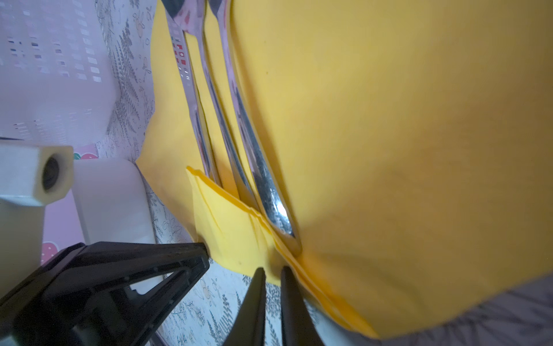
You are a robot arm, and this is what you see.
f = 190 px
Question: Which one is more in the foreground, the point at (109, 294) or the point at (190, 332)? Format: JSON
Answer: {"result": "point at (109, 294)"}

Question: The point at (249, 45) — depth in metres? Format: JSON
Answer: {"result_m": 0.081}

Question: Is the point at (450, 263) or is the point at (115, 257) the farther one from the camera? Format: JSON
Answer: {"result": "point at (115, 257)"}

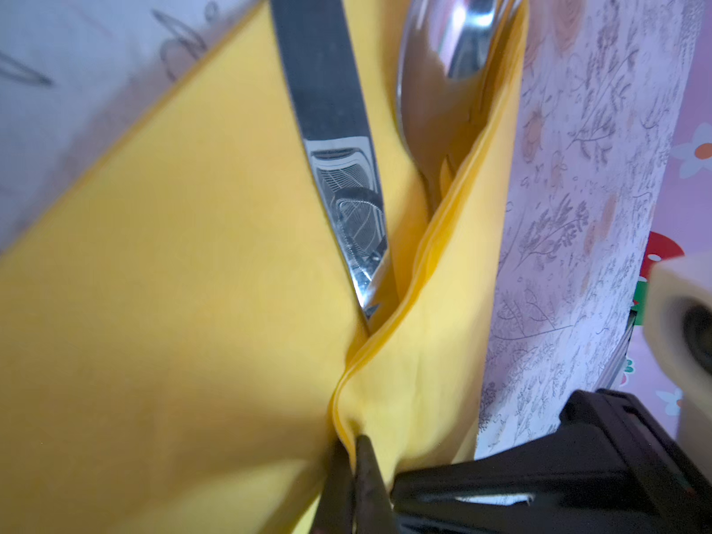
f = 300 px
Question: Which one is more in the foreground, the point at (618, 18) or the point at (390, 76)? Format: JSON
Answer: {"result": "point at (390, 76)"}

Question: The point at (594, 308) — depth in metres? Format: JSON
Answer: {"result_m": 0.292}

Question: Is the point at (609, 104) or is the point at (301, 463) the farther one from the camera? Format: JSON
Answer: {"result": "point at (609, 104)"}

